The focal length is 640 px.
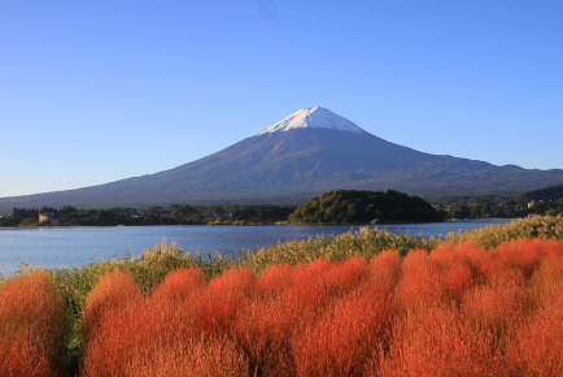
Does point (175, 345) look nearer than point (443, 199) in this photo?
Yes

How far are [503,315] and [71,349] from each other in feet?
17.6

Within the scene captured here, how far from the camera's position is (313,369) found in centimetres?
504

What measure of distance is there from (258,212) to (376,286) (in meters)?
50.6

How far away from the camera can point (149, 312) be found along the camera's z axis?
21.4ft

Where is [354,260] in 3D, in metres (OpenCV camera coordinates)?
(1.41, 1.38, 12.33)

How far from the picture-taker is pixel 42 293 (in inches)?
334

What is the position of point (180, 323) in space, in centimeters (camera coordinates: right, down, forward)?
(-94, 125, 596)

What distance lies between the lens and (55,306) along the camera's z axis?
27.5 feet

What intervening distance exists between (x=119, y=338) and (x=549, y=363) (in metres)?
3.58

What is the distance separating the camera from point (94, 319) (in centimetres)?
797

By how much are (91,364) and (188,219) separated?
188 feet

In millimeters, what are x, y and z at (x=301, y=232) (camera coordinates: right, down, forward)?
(1208, 2626, 38639)

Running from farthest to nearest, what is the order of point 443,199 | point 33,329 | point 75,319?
point 443,199 > point 75,319 > point 33,329

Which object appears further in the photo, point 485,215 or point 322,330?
point 485,215

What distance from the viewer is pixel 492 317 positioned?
6902 millimetres

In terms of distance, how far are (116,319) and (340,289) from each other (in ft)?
12.4

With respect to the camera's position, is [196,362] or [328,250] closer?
[196,362]

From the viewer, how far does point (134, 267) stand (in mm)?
13328

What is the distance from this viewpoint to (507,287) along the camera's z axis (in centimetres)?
809

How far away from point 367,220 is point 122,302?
4416cm

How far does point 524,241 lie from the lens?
17.8m

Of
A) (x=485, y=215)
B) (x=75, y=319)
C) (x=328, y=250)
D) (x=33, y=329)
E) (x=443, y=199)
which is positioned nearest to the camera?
(x=33, y=329)
